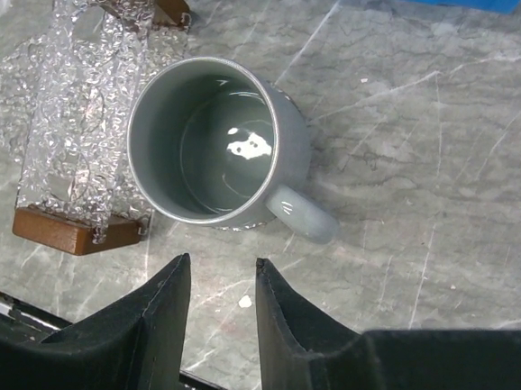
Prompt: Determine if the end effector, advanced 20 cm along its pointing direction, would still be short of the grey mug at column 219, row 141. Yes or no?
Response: No.

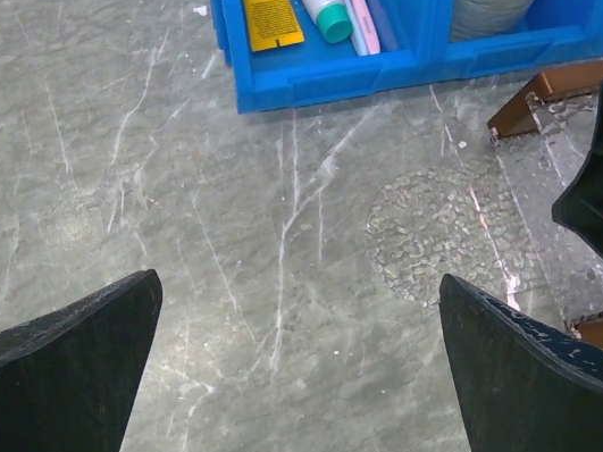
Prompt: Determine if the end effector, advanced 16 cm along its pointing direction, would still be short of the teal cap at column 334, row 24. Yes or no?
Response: Yes.

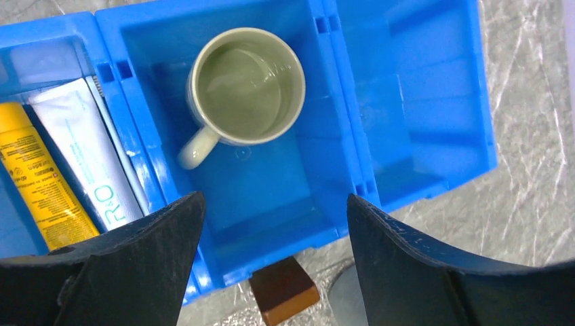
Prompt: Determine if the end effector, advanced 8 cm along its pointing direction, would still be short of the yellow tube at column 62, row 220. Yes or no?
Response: No.

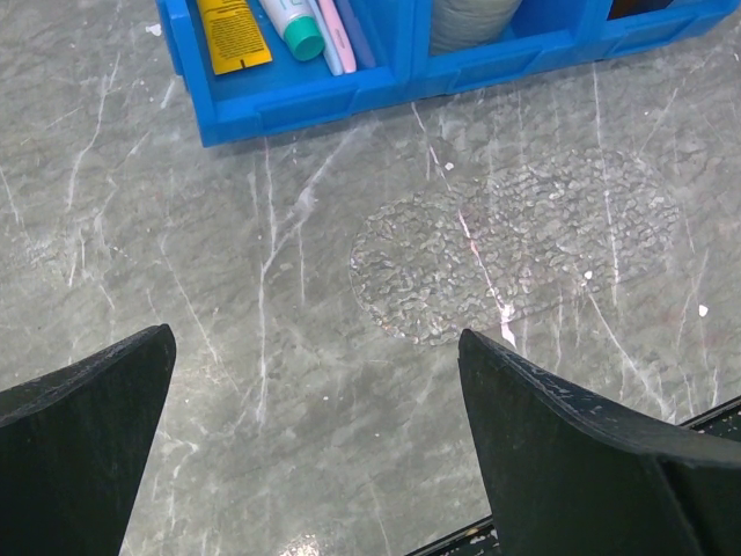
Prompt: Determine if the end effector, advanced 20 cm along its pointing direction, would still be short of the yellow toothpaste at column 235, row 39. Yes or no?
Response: Yes.

